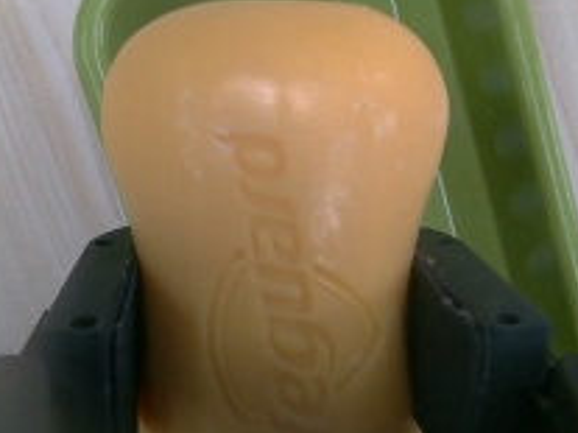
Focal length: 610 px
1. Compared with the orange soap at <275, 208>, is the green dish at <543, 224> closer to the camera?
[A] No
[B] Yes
[A] No
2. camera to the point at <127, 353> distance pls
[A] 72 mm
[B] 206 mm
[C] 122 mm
[A] 72 mm
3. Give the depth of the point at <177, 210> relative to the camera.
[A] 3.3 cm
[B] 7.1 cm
[B] 7.1 cm
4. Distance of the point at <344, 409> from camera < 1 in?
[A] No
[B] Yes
[A] No
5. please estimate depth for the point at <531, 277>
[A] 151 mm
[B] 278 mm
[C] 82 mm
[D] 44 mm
[A] 151 mm
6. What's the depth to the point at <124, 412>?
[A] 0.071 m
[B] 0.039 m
[A] 0.071 m
